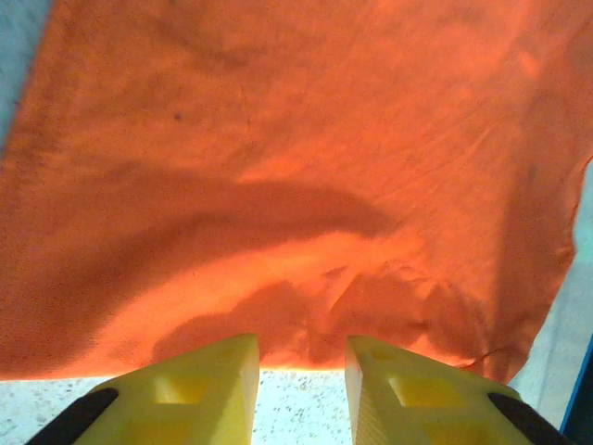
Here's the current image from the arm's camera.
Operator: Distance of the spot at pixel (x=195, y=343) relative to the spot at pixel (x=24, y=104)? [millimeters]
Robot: 129 mm
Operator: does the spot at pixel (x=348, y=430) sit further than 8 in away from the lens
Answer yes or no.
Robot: yes
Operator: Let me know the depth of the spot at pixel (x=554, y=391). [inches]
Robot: 22.4 in
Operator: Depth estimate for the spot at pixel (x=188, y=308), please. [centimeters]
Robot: 18.3 cm
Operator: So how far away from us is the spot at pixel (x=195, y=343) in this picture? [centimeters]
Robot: 18.6 cm
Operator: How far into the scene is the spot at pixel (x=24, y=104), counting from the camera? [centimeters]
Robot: 13.1 cm
